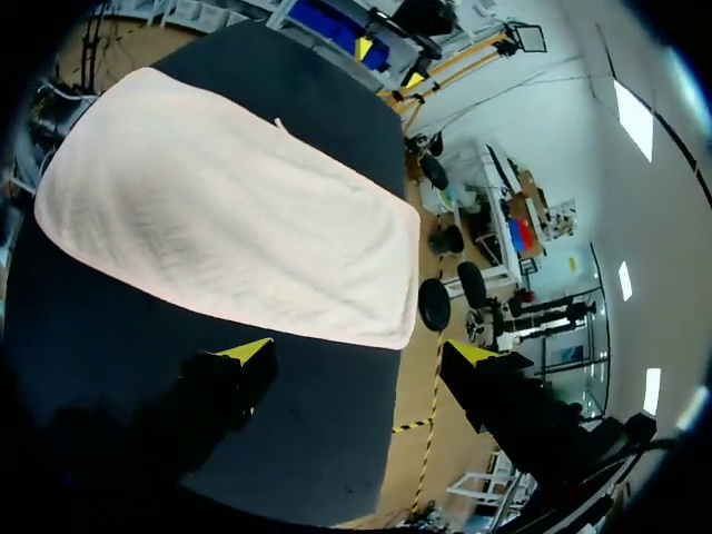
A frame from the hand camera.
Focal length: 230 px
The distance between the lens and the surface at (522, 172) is 2.11 meters.
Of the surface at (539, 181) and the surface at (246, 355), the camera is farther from the surface at (539, 181).
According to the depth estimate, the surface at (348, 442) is 0.29 meters from the camera.
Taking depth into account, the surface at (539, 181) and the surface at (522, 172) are 0.35 meters apart.
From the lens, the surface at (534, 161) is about 1.96 meters away.
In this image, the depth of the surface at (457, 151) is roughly 2.18 meters.
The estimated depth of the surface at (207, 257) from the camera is 0.24 meters.
